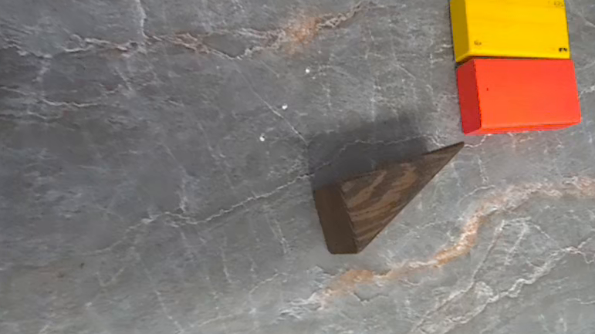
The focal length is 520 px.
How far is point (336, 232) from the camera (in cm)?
20.2
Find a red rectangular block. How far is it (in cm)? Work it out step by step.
Pixel: (516, 93)
Edges: (516, 59), (521, 131)
Span in the image = √((521 − 516)² + (131 − 59)²) = 72 px
Real span ≈ 3.2 cm
Distance = focal length × real span / span in the image = 520 × 3.2 / 72 = 23.1 cm
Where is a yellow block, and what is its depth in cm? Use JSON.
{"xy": [501, 23], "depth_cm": 24.0}
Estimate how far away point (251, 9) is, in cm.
21.0
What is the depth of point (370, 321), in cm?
21.9
